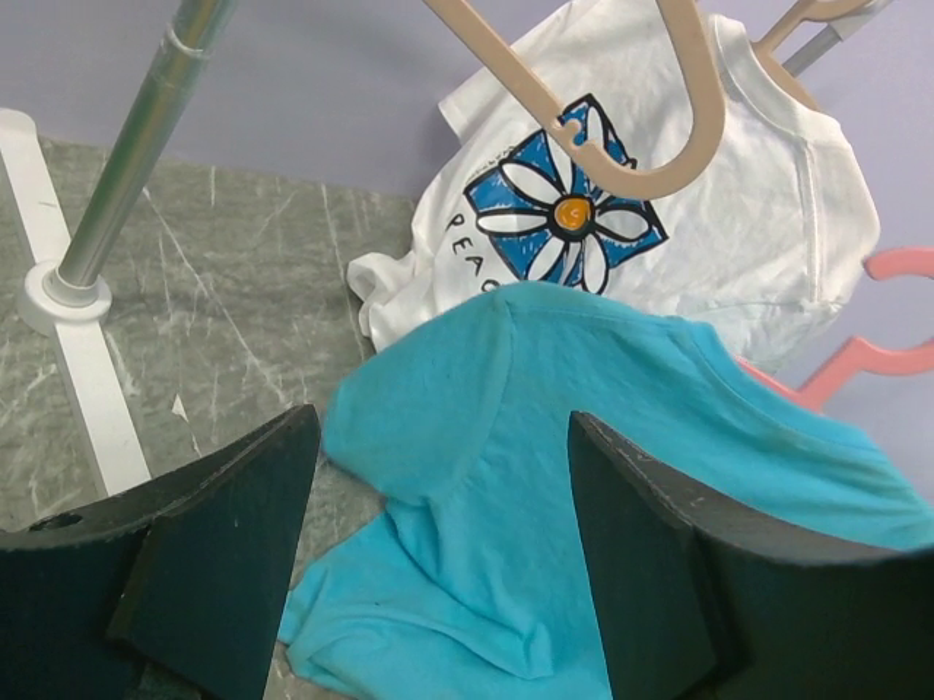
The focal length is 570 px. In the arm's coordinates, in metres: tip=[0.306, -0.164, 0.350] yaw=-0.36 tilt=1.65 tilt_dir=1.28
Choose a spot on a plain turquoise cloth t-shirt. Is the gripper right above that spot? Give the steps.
Plain turquoise cloth t-shirt: at (456, 597)
Where the gripper would land: (103, 697)
Offset right in the image ≈ 0.216 m
Offset up in the image ≈ 0.099 m
Image right, in the arm's axes = (cos(yaw), sin(yaw)) = (cos(-0.36), sin(-0.36)) = (0.936, -0.352)
Image up, in the arm's axes = (-sin(yaw), cos(yaw)) = (0.352, 0.936)
Move = offset right · image right + offset up · image up = 0.216 · (0.936, -0.352) + 0.099 · (0.352, 0.936) = (0.237, 0.017) m
New position = tip + move = (0.306, -0.164) + (0.237, 0.017) = (0.543, -0.147) m
Length of the move = √(0.237² + 0.017²) = 0.238 m
Lined up (within 0.02 m)? 0.238 ≥ 0.02, so no
